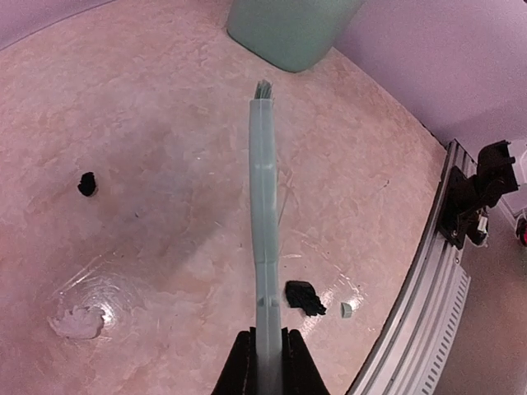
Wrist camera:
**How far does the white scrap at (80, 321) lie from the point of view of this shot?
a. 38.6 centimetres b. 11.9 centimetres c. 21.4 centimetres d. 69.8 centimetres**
c.

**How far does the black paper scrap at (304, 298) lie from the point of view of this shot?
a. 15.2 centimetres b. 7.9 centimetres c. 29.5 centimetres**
c.

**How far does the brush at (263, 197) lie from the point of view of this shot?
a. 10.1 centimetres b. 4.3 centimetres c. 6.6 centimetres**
a.

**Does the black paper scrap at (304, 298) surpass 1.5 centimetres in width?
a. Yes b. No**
a.

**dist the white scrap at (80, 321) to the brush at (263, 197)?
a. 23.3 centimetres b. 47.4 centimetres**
a.

